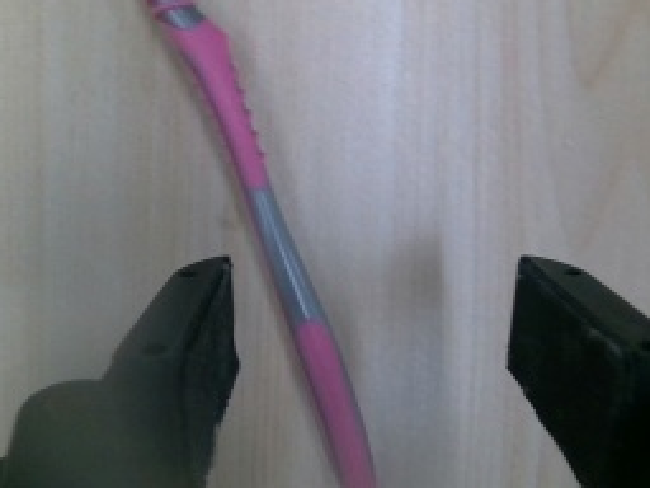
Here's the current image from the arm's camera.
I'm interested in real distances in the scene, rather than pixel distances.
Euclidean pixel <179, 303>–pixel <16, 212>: 7 cm
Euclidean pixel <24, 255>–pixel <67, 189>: 2 cm
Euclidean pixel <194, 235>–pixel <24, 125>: 5 cm
